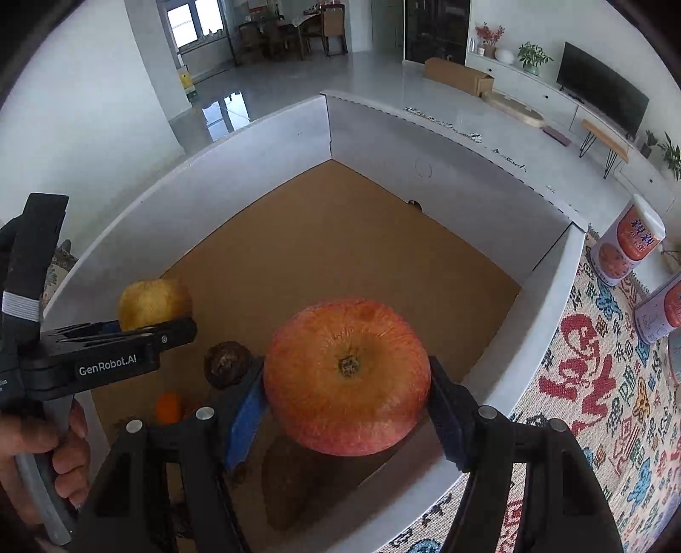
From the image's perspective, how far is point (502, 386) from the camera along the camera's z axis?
95 mm

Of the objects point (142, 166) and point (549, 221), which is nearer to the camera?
point (549, 221)

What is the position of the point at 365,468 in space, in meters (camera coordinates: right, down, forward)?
(0.015, 0.128, 0.158)

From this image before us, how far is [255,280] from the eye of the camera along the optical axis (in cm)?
23.8

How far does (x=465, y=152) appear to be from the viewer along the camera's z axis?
6.89 inches

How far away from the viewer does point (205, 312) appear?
0.741ft

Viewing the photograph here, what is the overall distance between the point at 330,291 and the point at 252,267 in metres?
0.084

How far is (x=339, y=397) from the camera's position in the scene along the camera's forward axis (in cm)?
8.2

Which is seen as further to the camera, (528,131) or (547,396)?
(528,131)

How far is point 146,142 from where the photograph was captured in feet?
3.704

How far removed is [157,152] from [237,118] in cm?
72.3

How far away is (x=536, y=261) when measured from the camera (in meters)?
0.183

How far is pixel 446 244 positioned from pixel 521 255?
77mm

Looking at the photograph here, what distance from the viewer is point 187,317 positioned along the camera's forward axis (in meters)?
0.157

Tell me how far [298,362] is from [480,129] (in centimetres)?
196.1

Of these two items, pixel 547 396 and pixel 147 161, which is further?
pixel 147 161

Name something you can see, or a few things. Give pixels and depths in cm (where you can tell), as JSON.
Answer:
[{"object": "yellow fruit", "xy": [153, 304]}, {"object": "red apple", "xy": [347, 408], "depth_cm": 8.1}, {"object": "dark fruit", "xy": [227, 363], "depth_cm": 17.7}, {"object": "patterned cloth", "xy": [596, 403]}]

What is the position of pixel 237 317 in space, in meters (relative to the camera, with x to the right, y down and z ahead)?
(-0.096, 0.022, 0.222)
